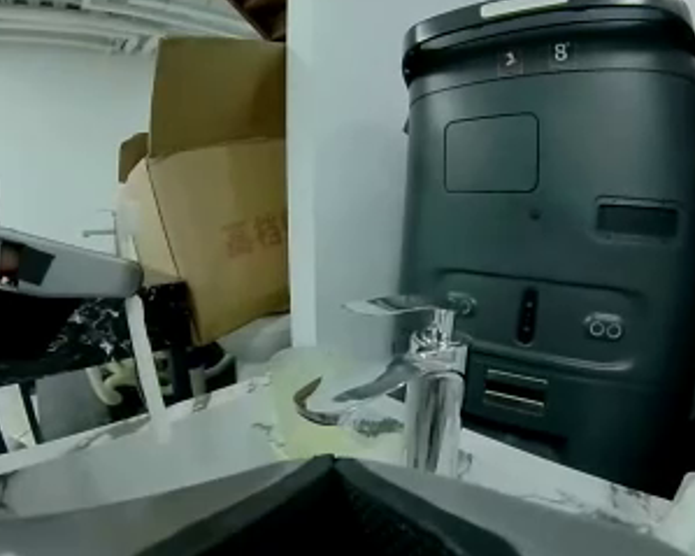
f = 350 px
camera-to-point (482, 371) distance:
56.1 cm
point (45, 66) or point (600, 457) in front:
point (600, 457)
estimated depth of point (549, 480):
22.6 cm
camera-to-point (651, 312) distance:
40.2 cm
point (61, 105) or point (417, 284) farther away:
point (61, 105)
